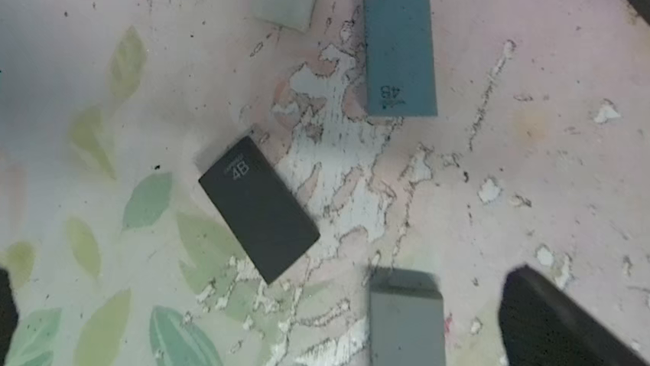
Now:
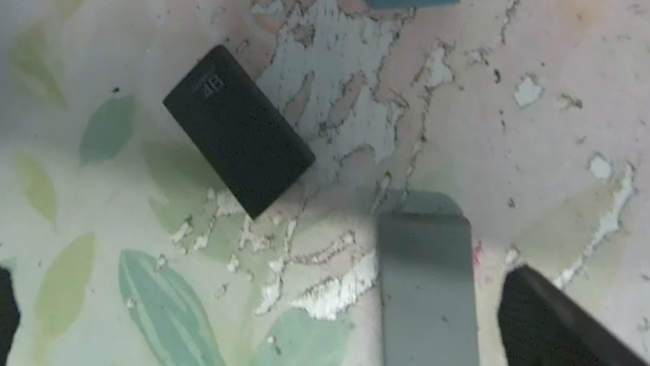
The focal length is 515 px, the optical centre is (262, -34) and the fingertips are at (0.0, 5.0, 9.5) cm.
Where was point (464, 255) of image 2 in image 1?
[438, 324]
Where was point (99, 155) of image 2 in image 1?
[139, 222]
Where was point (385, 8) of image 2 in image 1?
[379, 115]
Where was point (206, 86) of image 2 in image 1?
[234, 169]
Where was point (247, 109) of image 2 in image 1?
[267, 190]
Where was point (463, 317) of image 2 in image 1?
out of view
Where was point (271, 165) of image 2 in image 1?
[284, 238]
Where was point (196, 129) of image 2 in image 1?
[223, 204]
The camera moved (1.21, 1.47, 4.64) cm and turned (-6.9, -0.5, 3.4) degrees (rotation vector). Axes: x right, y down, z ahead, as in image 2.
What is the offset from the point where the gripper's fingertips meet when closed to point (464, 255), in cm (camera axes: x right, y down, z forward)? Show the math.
Same point in image 1: (438, 324)
Lens distortion: small, but non-square pixels can throw off triangulation
Estimated depth ≈ 13.8 cm
Right of the camera ≈ 5.4 cm
Down from the camera ≈ 7.2 cm
From the fingertips = (right, down, depth) − fingertips = (5.4, 7.2, 13.8) − (0.0, 5.0, 9.5) = (5.4, 2.2, 4.3) cm
Is that point where the fingertips would close? no
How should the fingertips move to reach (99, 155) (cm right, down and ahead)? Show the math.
Same point in image 1: (139, 222)
Lens distortion: small
Corrected for the turn = (139, 222) rotated by (6.9, 0.5, -3.4) degrees = (163, 155)
Disparity in x = 163 − 99 = 64 px
Pixels from centre = 163 − 262 = -99 px
Depth = (focal length × move right − pixels from centre × move ahead) / disparity = (515 × 1.21 − (-99) × 4.64) / 64 = (623.15 − (-459.36)) / 64 = 1082.51 / 64 = 16.9 cm
Right of the camera ≈ -5.3 cm
Down from the camera ≈ 5.8 cm
From the fingertips = (right, down, depth) − fingertips = (-5.3, 5.8, 16.9) − (0.0, 5.0, 9.5) = (-5.3, 0.8, 7.4) cm
Is that point where the fingertips would close? no
